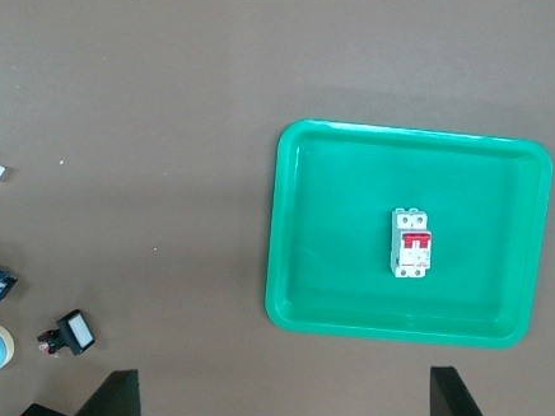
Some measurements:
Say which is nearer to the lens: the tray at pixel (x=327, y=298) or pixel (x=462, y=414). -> pixel (x=462, y=414)
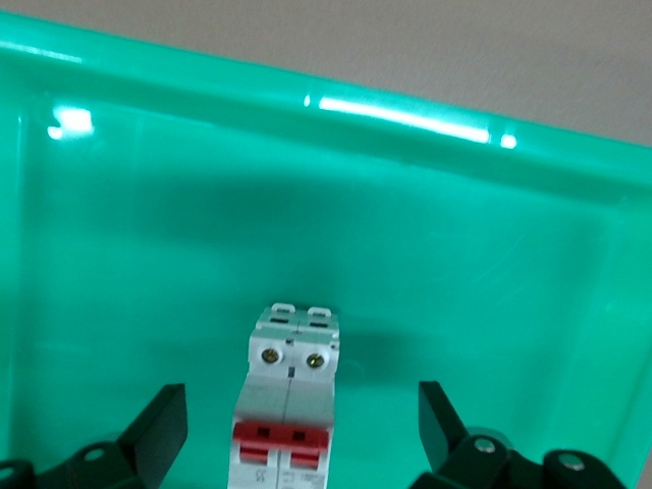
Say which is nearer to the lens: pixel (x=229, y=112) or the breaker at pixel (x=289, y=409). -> breaker at pixel (x=289, y=409)
